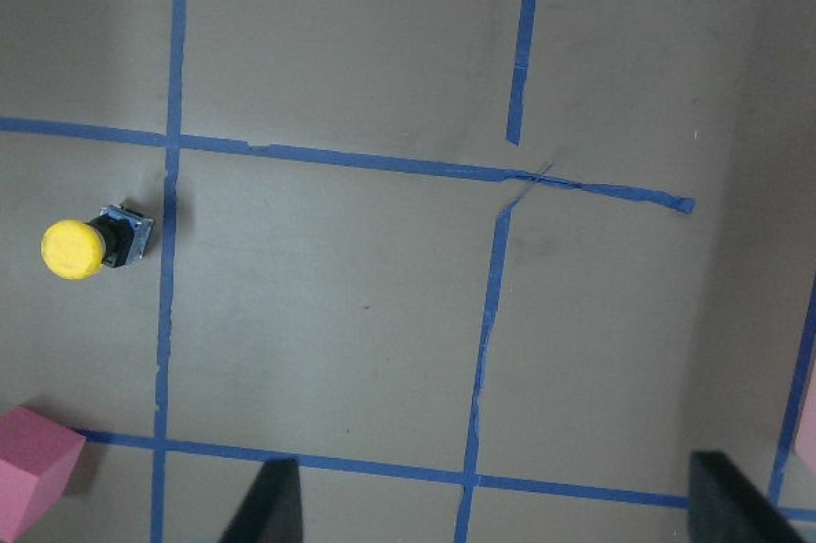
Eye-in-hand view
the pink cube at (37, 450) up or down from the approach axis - Down
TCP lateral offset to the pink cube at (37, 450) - Left 31.1 centimetres
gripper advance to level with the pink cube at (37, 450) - 29.0 centimetres
